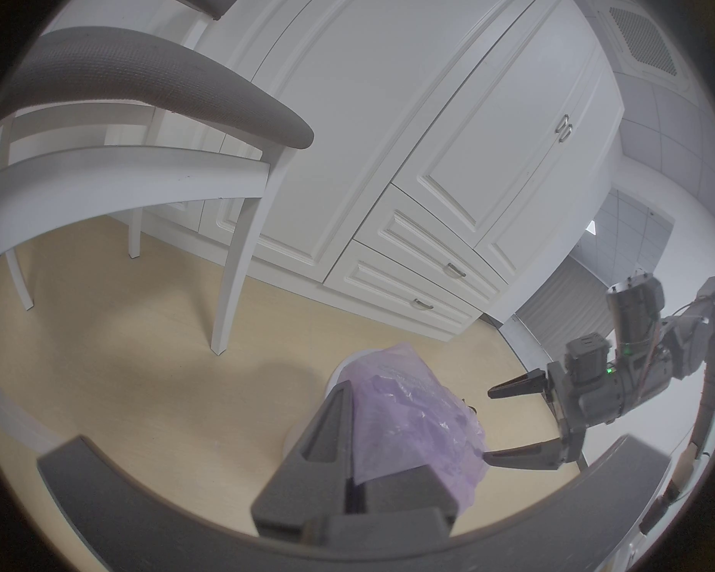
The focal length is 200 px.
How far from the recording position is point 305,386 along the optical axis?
42.8 centimetres

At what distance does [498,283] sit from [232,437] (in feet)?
3.44

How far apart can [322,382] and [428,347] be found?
593 millimetres

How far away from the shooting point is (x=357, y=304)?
72.4 cm

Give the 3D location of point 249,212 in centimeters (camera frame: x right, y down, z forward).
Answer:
(-13.0, -8.8, 21.2)

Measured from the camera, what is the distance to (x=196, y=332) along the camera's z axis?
0.36m

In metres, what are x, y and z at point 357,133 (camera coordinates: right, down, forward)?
(0.001, -0.347, 0.382)

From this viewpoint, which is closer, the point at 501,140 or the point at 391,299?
the point at 501,140

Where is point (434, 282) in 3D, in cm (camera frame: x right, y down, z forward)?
(28.6, -1.3, 71.2)

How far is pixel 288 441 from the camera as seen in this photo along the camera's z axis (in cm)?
30.4

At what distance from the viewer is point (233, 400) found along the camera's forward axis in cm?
30.9

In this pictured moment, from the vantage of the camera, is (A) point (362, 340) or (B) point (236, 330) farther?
(A) point (362, 340)

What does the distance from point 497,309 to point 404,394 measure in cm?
238.7

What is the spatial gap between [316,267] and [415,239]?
1.033 ft

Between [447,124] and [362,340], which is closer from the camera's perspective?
[447,124]

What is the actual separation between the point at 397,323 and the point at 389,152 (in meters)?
0.64

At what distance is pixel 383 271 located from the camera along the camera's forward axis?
64.1cm

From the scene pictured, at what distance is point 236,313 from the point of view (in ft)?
1.50

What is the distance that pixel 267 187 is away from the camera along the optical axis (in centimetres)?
19.7

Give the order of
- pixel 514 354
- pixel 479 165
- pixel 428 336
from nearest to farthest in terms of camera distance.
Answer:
1. pixel 479 165
2. pixel 428 336
3. pixel 514 354

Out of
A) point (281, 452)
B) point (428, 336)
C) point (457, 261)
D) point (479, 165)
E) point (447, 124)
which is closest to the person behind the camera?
point (281, 452)

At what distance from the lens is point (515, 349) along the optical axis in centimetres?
198.5

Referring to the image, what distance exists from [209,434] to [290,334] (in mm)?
313
